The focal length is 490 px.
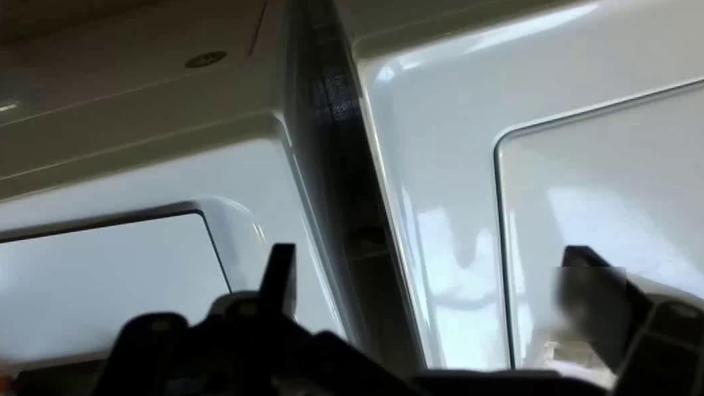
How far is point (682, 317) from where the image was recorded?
0.115 metres

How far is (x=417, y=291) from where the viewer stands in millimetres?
427

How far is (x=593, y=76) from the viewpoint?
0.336m

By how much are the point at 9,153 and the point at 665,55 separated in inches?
19.74

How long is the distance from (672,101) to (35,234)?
1.548ft

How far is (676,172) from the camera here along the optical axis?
0.384 m

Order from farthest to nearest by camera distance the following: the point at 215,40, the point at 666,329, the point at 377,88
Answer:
the point at 215,40, the point at 377,88, the point at 666,329

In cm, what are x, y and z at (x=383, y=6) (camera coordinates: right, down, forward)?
(2.3, -14.5, 37.6)

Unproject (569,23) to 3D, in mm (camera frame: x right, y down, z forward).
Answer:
(136, -109, 317)

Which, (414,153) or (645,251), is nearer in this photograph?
(414,153)

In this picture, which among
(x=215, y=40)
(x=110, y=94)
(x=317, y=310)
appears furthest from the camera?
(x=215, y=40)

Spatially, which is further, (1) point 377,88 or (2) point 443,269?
(2) point 443,269

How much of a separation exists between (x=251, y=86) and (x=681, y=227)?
0.371 meters

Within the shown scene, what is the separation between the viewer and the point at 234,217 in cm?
36.8

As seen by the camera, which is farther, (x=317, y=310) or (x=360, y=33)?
(x=317, y=310)

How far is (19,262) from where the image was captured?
1.223 feet

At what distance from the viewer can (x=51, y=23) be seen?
2.638 feet

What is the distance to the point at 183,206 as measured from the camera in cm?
36.0

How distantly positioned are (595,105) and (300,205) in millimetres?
219

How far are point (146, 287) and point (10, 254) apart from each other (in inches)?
4.05

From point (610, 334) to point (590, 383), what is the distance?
4.1 centimetres

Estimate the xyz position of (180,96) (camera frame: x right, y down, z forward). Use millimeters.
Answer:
(-148, -88, 419)

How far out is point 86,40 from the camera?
26.38 inches
